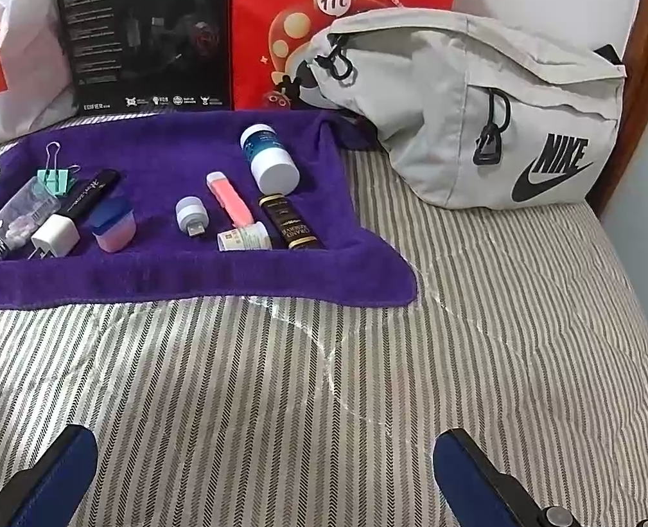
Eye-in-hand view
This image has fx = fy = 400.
What's the distance to the surface at (61, 240) from the camera position?
A) 25.6cm
B) 9.7cm
C) 15.7cm
Answer:
A
What's the distance to the surface at (249, 112) from the camera position?
A) 112.1cm
B) 37.8cm
C) 65.1cm
Answer:
B
What's the distance to the surface at (37, 207) from the camera position?
A) 27.6cm
B) 39.9cm
Answer:
A
What's the distance to the surface at (160, 90) from the camera position?
A) 42.5cm
B) 19.6cm
Answer:
A
